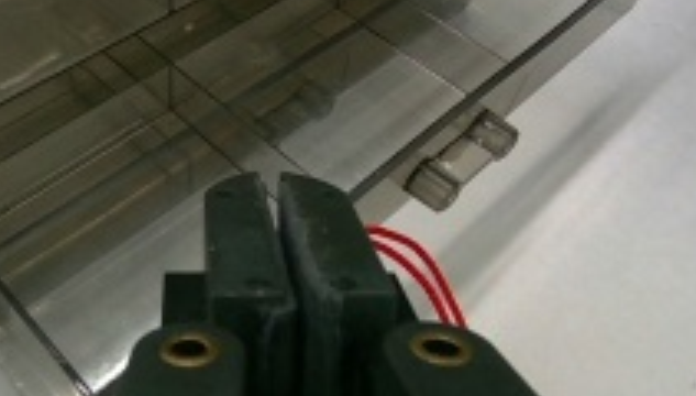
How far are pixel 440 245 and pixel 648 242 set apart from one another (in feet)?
0.222

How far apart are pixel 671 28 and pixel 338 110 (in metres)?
0.155

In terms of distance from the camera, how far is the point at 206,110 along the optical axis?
10.11 inches

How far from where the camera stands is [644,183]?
26.7 cm

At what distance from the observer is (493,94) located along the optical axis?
0.638ft

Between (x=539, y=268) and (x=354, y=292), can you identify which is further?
(x=539, y=268)

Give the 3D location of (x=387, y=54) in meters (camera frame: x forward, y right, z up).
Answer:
(0.291, 0.015, 0.057)

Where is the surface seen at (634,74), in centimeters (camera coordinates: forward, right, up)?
(30.5, 11.0, 4.9)

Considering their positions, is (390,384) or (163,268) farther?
(163,268)

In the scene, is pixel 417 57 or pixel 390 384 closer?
pixel 390 384

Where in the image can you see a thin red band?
(410,262)

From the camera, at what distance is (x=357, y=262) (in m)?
0.083

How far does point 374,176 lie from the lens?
0.564 feet

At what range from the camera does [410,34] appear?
30.1 centimetres

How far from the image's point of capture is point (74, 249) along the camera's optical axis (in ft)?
0.693

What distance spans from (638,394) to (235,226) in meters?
0.162

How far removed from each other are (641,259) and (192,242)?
0.464ft

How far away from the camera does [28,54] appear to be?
0.145 meters
